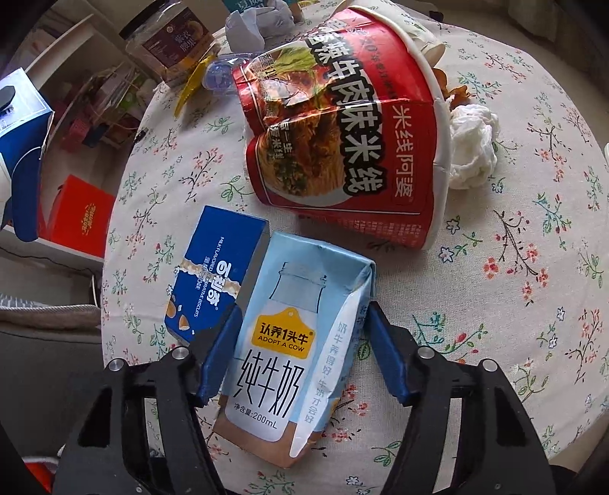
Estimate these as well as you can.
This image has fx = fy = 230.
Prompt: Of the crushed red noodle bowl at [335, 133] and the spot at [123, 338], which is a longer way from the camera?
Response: The spot at [123, 338].

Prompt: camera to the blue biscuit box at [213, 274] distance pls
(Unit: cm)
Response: 13.5cm.

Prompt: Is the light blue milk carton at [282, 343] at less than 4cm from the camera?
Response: Nope.

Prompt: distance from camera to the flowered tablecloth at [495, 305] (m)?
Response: 0.096m.

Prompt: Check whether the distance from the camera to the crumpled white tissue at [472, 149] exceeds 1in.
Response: Yep.

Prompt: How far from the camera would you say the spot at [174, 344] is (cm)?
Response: 15.8cm.

